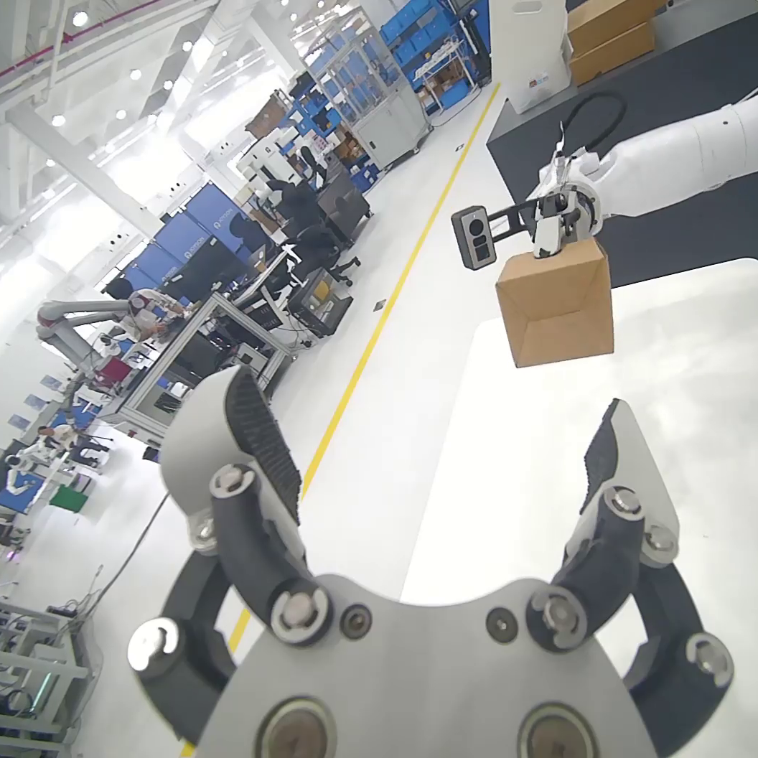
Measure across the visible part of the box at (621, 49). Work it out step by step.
Actual size ~ 21.2 cm
Edge pixels: (571, 72), (653, 35)
Size in the image = sqrt((653 - 571)**2 + (72 - 35)**2) = 90 px
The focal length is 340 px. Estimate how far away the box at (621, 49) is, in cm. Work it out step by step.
Distance from the camera = focal length * actual size / size in the image = 340 * 21.2 / 90 = 80.1 cm
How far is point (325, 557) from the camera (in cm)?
169.9
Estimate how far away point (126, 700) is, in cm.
197.4
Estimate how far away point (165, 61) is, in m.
5.812
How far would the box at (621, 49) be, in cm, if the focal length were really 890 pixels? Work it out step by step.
Distance from the camera = focal length * actual size / size in the image = 890 * 21.2 / 90 = 209.6 cm
